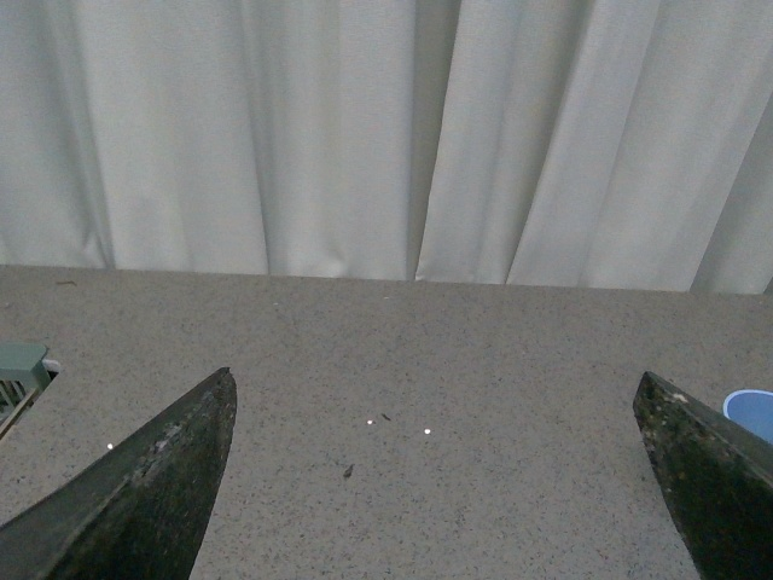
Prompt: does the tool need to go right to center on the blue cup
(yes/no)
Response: yes

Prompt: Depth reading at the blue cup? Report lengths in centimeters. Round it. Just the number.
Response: 37

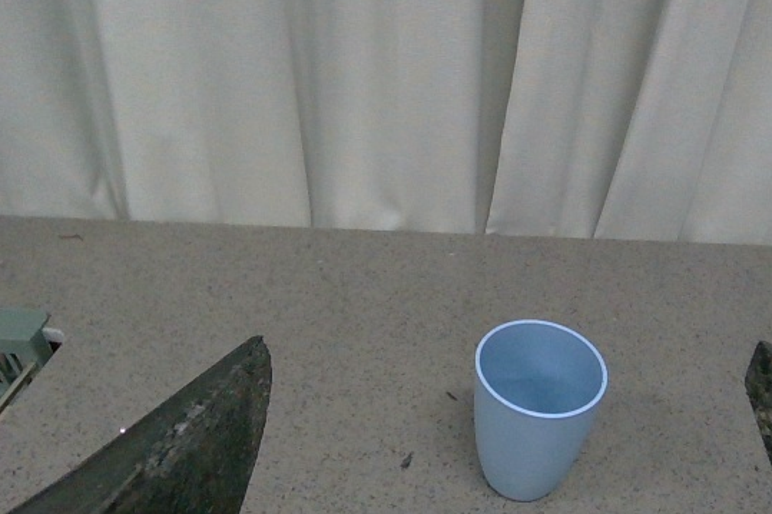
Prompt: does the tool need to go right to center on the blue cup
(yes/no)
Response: yes

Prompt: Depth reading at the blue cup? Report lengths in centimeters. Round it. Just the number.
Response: 40

